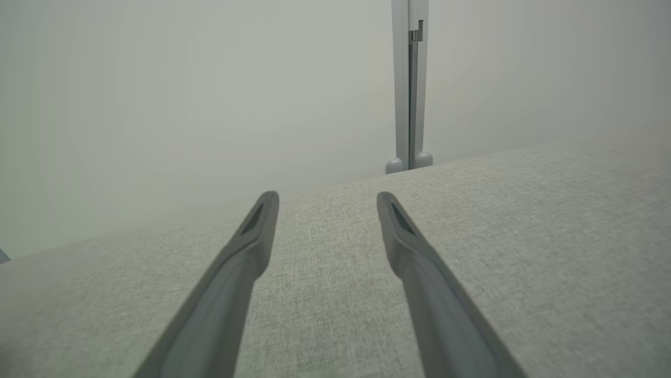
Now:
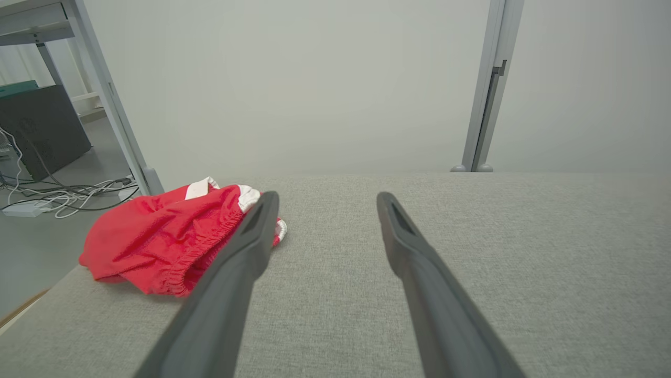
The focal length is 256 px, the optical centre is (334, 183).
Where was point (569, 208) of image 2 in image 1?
[572, 213]
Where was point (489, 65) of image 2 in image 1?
[405, 30]
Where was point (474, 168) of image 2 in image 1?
[411, 159]
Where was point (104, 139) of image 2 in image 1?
out of view
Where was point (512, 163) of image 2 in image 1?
[452, 145]
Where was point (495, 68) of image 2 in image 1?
[411, 33]
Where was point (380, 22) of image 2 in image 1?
out of view
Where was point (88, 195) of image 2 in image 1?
out of view
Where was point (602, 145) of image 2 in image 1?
[541, 108]
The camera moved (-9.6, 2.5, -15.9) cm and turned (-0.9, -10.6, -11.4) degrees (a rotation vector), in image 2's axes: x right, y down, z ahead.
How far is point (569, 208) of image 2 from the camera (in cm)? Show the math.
Same point in image 1: (572, 213)
Lens distortion: too large to triangulate
Estimated depth ≈ 30.1 cm
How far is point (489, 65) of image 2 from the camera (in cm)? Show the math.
Same point in image 1: (405, 30)
Lens distortion: small
With the camera's turn undone = (405, 30) rotated by (0.9, 10.6, 11.4) degrees = (493, 35)
Shift in y = 35 − 65 = -30 px
Pixels from centre = 35 − 183 = -148 px
Depth = (focal length × move down − pixels from centre × move ahead) / shift = (256 × 2.5 − (-148) × (-15.9)) / (-30) = (640 − 2353.2) / (-30) = -1713.2 / (-30) = 57.1 cm
